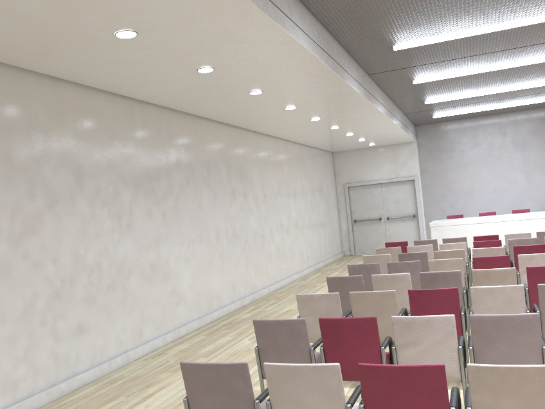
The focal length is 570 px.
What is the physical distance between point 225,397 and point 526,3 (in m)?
6.30

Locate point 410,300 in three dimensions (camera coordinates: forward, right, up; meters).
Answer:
(5.42, 1.30, -0.90)

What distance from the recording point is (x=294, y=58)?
671 centimetres

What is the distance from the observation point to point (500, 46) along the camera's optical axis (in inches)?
365

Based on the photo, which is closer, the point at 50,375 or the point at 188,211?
the point at 50,375

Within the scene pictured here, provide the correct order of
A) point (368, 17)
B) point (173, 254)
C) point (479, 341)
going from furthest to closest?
point (173, 254), point (368, 17), point (479, 341)

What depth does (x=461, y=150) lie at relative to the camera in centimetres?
1799

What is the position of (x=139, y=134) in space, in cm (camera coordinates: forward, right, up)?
(804, -189, 99)

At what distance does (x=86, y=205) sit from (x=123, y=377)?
207 centimetres

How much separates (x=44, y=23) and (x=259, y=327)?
3.10 m

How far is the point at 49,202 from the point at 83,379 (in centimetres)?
202

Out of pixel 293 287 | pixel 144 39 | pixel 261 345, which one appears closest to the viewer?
pixel 261 345

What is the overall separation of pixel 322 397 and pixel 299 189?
1222 cm

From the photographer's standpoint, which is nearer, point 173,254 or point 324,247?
point 173,254

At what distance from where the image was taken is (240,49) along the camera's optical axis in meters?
6.08

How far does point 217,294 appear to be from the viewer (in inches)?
391

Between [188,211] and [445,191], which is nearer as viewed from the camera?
[188,211]

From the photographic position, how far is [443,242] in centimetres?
1123

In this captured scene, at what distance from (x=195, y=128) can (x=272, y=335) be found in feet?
19.2

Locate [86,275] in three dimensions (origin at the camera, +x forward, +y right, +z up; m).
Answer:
(6.64, -2.19, -0.84)

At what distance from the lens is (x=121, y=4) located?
449 cm

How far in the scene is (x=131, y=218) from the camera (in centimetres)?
764

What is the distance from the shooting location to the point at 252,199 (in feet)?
39.3
